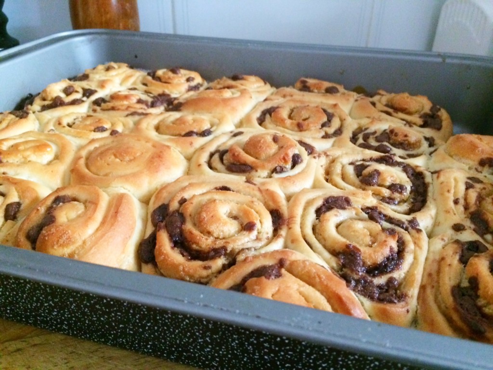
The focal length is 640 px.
In the real scene, the baked dough seen at <291, 282> and point <478, 157> are separated by 6.2 inches, point to point.
The real-world distance between point <268, 170> and point <391, 226> is approximately 3.1 inches.
The offset in depth of point <268, 170> relative to the baked dough seen at <291, 282> is 3.1 inches.
Looking through the camera, point <460, 222> is about 13.0 inches away.
